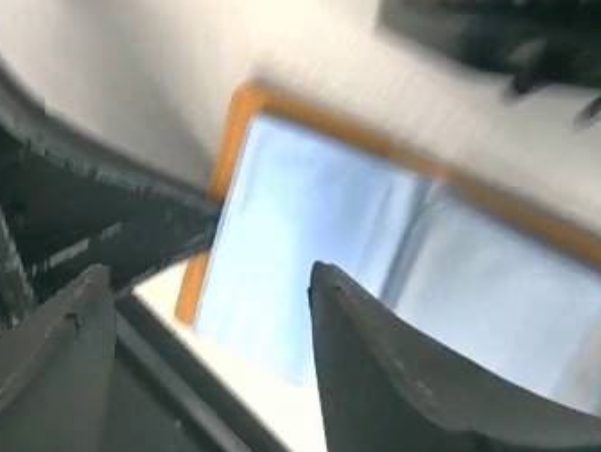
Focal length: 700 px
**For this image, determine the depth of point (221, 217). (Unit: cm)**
25.7 centimeters.

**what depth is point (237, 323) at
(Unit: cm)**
26.8 centimeters.

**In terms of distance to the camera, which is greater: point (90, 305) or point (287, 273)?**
Point (287, 273).

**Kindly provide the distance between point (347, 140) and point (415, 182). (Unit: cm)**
2.8 centimeters.

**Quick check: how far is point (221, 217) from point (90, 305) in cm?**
14.2 centimeters.

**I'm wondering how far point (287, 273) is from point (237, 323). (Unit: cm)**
3.1 centimeters.

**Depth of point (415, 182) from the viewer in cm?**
23.2 centimeters.

